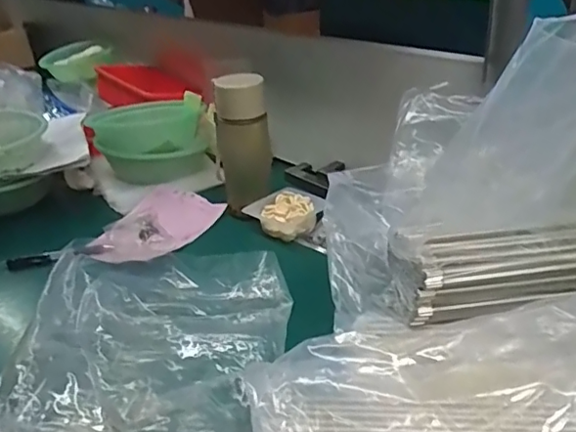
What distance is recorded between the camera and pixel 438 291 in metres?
0.45

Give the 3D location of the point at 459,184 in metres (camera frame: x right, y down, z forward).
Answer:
(0.183, -0.034, 0.586)

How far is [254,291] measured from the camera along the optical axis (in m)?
0.61

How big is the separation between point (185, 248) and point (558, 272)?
454mm

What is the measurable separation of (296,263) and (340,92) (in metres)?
0.52

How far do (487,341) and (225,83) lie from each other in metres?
0.49

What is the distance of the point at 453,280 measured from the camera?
44.6 centimetres

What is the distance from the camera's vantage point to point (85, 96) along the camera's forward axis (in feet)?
3.83

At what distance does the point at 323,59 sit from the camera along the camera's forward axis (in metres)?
1.20

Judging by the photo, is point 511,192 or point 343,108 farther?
point 343,108

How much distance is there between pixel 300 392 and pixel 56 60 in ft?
3.85

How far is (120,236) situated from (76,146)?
279 millimetres

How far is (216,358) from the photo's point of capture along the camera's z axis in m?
0.53

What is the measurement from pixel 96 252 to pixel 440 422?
501 millimetres

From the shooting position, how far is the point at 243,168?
0.77m

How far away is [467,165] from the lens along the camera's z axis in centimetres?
57.8

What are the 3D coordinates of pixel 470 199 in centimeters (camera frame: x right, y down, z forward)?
(19.5, -1.7, 58.4)

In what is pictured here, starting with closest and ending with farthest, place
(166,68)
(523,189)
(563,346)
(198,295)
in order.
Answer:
(563,346), (523,189), (198,295), (166,68)

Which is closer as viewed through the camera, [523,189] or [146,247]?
[523,189]

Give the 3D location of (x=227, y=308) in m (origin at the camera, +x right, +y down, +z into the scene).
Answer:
(-0.067, 0.103, 0.609)

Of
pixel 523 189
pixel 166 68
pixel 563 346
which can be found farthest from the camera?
pixel 166 68

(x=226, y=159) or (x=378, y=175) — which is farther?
(x=226, y=159)

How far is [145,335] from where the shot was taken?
1.896 feet
